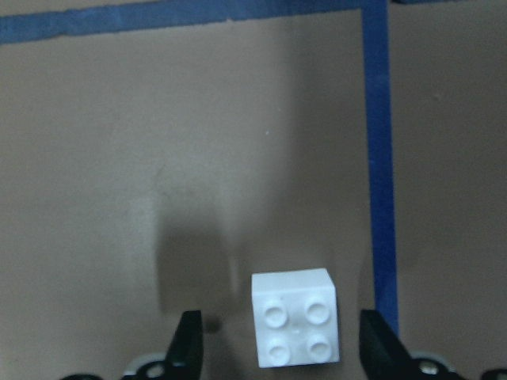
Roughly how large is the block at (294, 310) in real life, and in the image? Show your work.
Physical span ~ 3.8 cm
Opposite edges: (292, 271), (299, 364)
Apparent span = sqrt((299 - 292)**2 + (364 - 271)**2) = 93 px
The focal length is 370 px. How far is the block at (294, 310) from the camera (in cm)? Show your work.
Distance = focal length * physical span / apparent span = 370 * 3.8 / 93 = 15.1 cm
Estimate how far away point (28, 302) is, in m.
0.17
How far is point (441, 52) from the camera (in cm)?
15.1
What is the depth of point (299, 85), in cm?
15.2
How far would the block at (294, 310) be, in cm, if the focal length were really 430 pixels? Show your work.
Distance = focal length * physical span / apparent span = 430 * 3.8 / 93 = 17.6 cm
